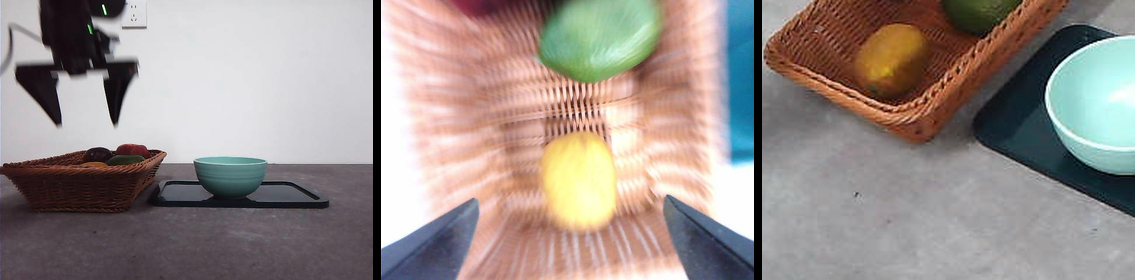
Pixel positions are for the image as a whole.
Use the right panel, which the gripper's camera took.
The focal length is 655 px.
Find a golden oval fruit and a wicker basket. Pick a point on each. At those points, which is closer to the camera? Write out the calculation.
Golden oval fruit: pixel (893, 60), depth ≈ 55.5 cm
Wicker basket: pixel (829, 22), depth ≈ 61.5 cm
Depths: 55.5 < 61.5
Closer to the camera: golden oval fruit
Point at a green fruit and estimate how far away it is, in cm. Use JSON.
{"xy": [982, 2], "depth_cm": 57.6}
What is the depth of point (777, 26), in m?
0.71
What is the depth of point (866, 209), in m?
0.53
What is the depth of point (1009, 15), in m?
0.55
